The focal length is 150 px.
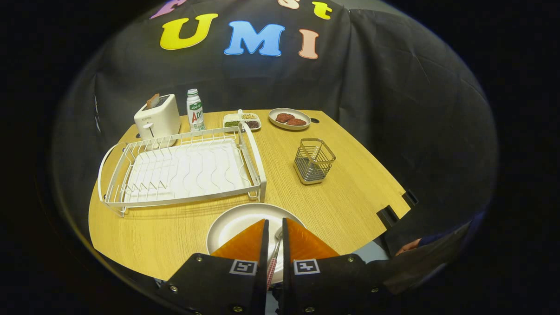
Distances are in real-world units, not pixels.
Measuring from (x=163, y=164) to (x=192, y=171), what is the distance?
0.385 feet

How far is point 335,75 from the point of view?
3.094ft

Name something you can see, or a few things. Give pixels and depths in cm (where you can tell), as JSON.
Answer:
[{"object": "rack", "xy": [181, 169], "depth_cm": 37.9}, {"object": "spoon", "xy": [275, 253]}, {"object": "plate", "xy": [230, 223], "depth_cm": 27.7}]

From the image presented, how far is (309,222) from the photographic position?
316mm

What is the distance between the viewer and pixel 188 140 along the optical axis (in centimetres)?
49.4

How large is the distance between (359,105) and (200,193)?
1.20 m

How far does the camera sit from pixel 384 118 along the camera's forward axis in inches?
33.56

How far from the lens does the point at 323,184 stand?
429 mm

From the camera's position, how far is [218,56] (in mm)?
586

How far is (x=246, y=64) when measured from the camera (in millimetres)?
691

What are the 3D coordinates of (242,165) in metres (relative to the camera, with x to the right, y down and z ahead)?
(-0.109, 0.025, 0.433)

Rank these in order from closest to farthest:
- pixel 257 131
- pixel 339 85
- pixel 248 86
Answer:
pixel 257 131 → pixel 248 86 → pixel 339 85

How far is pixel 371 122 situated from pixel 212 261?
4.068 feet

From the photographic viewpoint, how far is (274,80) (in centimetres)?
82.8

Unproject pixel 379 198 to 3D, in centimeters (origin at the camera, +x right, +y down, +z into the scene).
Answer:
(31.9, 14.6, 39.7)

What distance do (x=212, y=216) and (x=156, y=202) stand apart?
134 mm

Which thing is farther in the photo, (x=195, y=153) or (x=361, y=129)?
(x=361, y=129)

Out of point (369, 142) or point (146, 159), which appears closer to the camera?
point (146, 159)
